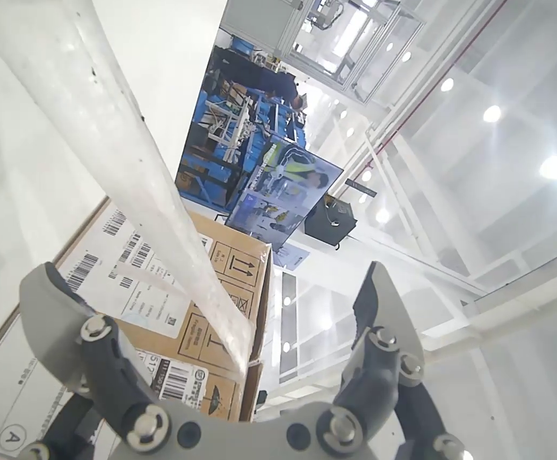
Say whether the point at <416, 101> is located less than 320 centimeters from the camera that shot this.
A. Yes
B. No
B
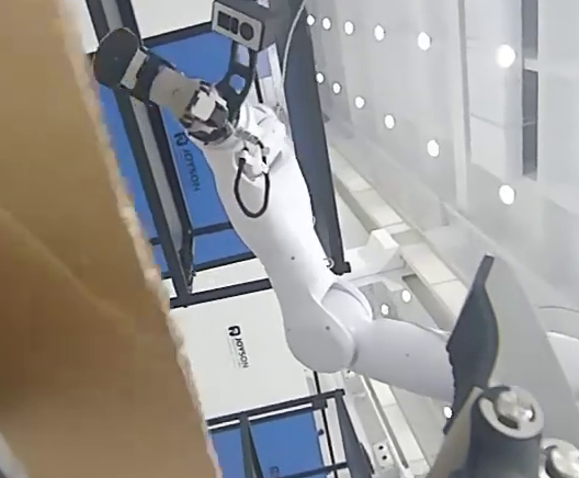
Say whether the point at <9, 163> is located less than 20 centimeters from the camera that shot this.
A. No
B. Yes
B
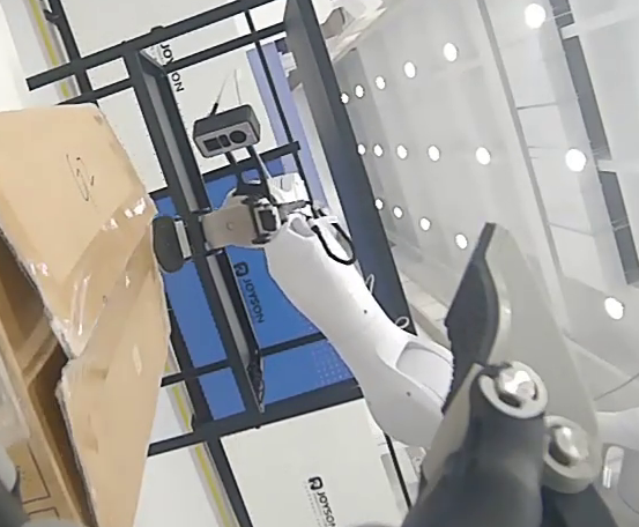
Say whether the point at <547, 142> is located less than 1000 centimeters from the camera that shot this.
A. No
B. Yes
B
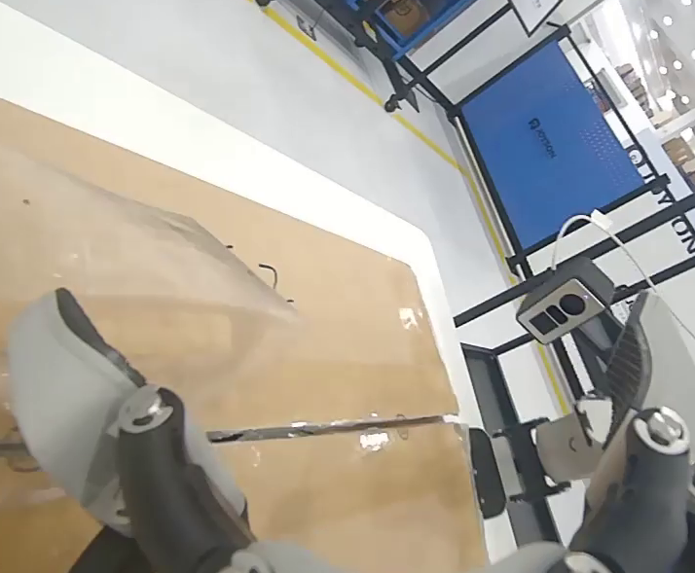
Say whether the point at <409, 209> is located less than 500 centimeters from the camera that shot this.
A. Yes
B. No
A
